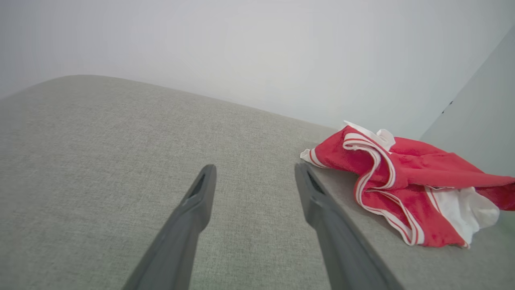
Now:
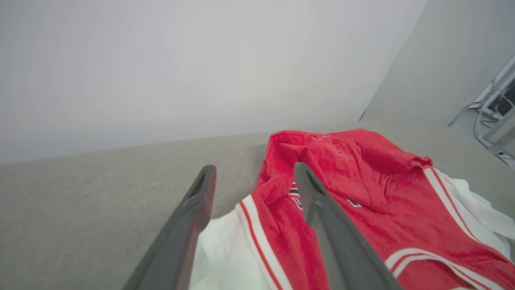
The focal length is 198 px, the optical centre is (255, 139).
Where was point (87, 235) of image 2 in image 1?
[184, 112]
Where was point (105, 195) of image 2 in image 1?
[195, 101]
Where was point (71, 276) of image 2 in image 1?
[173, 122]
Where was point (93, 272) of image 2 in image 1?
[185, 125]
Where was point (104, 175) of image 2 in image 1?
[195, 93]
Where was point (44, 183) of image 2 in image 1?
[160, 87]
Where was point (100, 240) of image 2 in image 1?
[190, 115]
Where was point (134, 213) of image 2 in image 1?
[211, 112]
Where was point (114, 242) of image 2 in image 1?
[198, 118]
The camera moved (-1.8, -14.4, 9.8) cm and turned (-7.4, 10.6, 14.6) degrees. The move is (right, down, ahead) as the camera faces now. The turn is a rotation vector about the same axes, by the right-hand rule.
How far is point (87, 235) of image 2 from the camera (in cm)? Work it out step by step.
Match in image 1: (184, 112)
Lens distortion: small
Corrected for the turn = (184, 112) rotated by (7.4, -10.6, -14.6) degrees = (129, 108)
Parallax in y = 108 - 235 = -127 px
Pixels from centre = 108 - 139 = -31 px
Depth = (focal length * move down - pixels from centre * move ahead) / parallax = (198 * (-14.4) - (-31) * 9.8) / (-127) = (-2851.2 - (-303.8)) / (-127) = -2547.4 / (-127) = 20.1 cm
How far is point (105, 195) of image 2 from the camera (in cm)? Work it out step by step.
Match in image 1: (195, 101)
Lens distortion: small
Corrected for the turn = (195, 101) rotated by (7.4, -10.6, -14.6) degrees = (138, 93)
Parallax in y = 93 - 195 = -102 px
Pixels from centre = 93 - 139 = -46 px
Depth = (focal length * move down - pixels from centre * move ahead) / parallax = (198 * (-14.4) - (-46) * 9.8) / (-102) = (-2851.2 - (-450.8)) / (-102) = -2400.4 / (-102) = 23.5 cm
